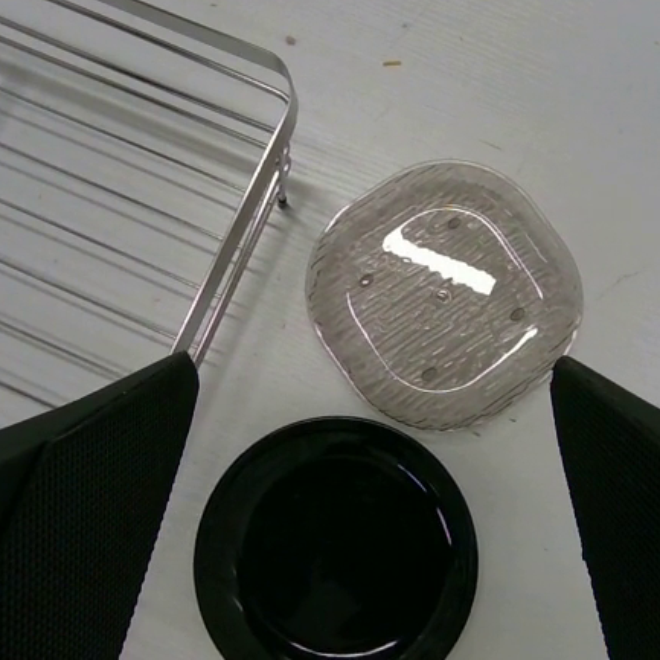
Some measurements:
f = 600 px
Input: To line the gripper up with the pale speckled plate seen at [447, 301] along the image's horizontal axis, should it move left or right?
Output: right
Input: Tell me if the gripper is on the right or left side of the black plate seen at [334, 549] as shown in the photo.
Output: right
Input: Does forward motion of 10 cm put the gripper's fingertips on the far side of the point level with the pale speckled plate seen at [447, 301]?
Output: no
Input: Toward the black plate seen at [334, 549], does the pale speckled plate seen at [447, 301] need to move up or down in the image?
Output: down
